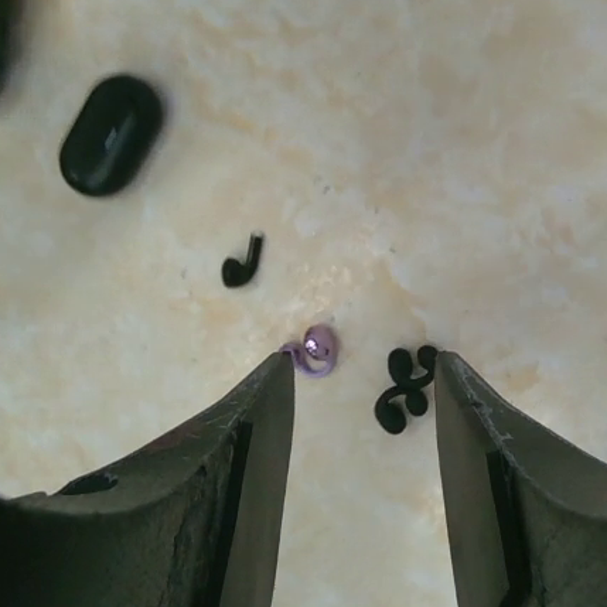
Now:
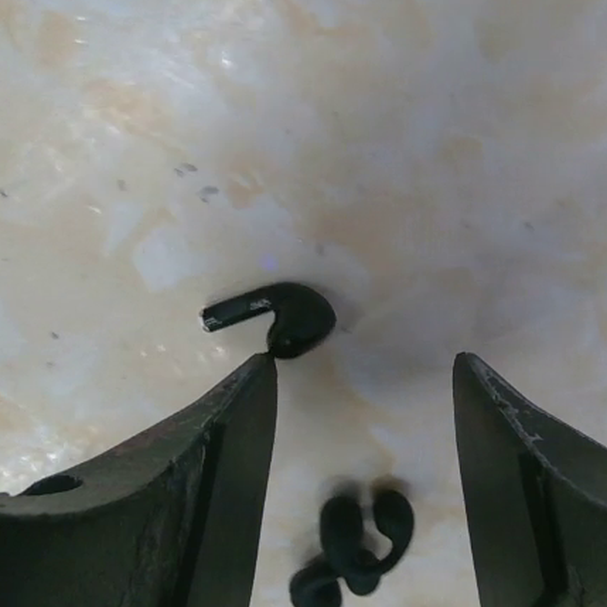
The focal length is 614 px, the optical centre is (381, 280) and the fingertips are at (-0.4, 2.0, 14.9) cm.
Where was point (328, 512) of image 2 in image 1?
[393, 355]
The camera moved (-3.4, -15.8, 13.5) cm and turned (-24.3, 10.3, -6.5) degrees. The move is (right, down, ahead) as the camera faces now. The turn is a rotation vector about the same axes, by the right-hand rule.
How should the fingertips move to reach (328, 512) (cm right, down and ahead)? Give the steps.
Match in image 1: (393, 355)
Lens distortion: small
Without the rotation = (393, 355) rotated by (24.3, -10.3, 6.5) degrees = (285, 82)
Disparity in y = 82 - 512 = -430 px
Pixels from centre = 82 - 280 = -198 px
Depth = (focal length * move down - pixels from centre * move ahead) / disparity = (614 * (-15.8) - (-198) * 13.5) / (-430) = (-9701.2 - (-2673)) / (-430) = -7028.2 / (-430) = 16.3 cm
Right of the camera = (x - centre x) * depth / focal length = (328 - 381) * 16.3 / 614 = -1.4 cm
Down from the camera = (y - centre y) * depth / focal length = (512 - 280) * 16.3 / 614 = 6.2 cm
From the fingertips = (right, down, depth) - fingertips = (-1.4, 6.2, 16.3) - (-0.4, 2.0, 14.9) = (-1.0, 4.2, 1.4) cm
Would closing now pinch that exact spot? no
